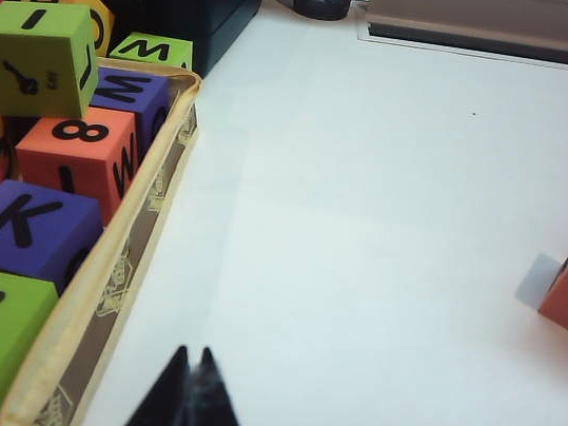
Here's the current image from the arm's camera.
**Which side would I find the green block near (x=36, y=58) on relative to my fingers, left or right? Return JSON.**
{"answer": "left"}

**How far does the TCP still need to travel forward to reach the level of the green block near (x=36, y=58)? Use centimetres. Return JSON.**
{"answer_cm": 19.5}

